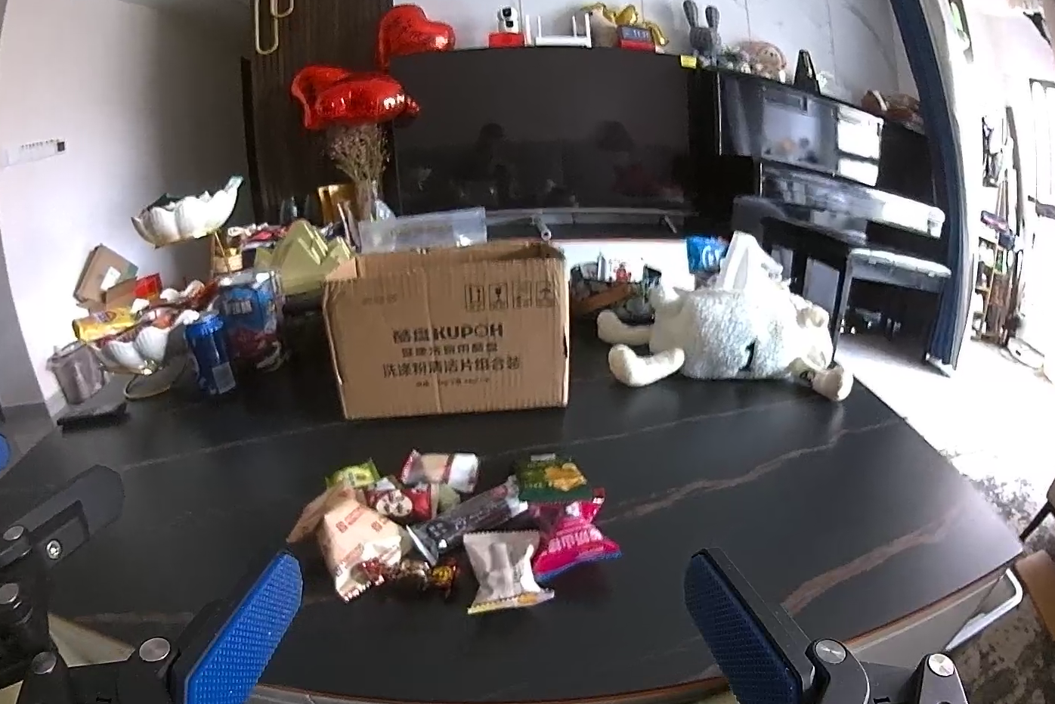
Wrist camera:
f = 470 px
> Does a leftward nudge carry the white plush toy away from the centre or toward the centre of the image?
toward the centre
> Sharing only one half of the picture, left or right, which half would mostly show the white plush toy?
right
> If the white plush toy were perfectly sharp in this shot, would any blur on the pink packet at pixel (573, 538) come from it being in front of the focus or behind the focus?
in front of the focus
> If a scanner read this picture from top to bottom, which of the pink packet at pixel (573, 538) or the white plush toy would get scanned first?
the white plush toy
